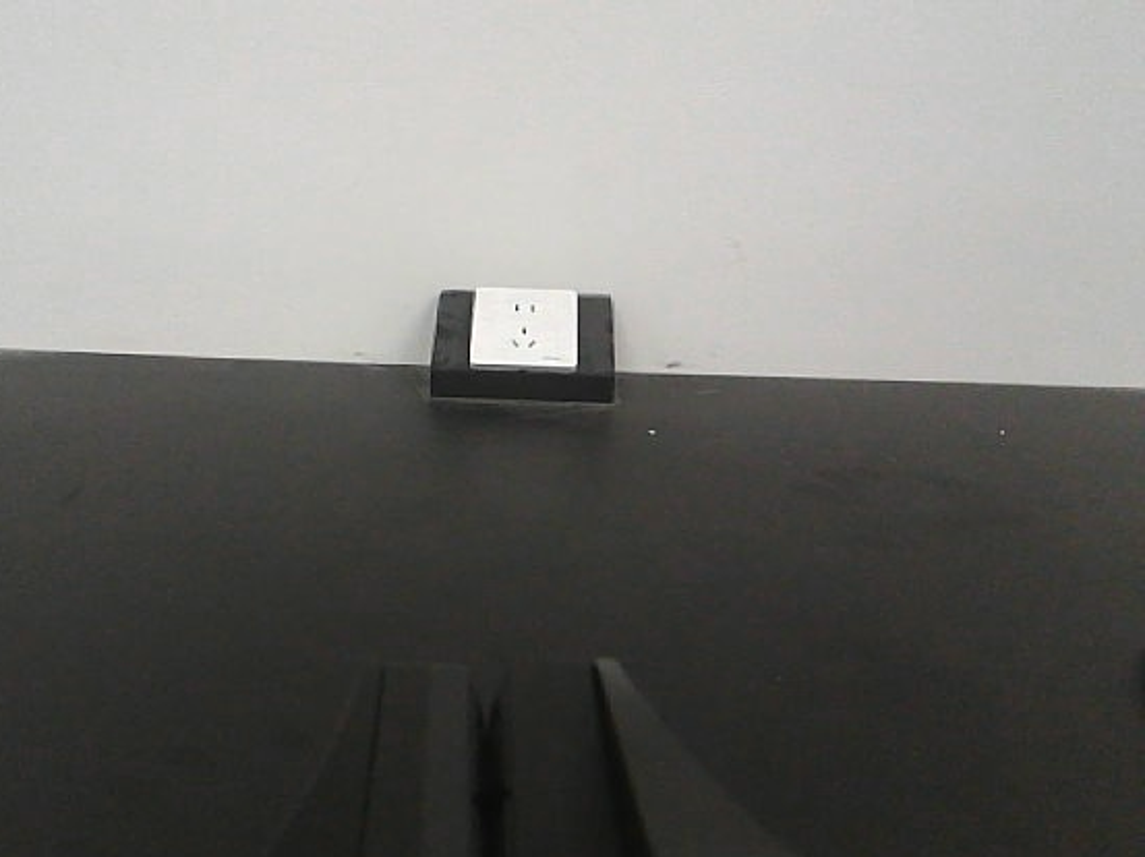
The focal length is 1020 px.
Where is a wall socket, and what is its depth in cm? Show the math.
Pixel: (526, 330)
Endpoints: (473, 326), (576, 330)
Size in pixels = √((576 − 473)² + (330 − 326)²) = 103 px
Physical size ≈ 8.0 cm
Distance = focal length × physical size / size in pixels = 1020 × 8.0 / 103 = 79.2 cm
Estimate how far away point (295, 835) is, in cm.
8.7
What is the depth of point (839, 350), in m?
0.876
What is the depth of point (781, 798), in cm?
36.7
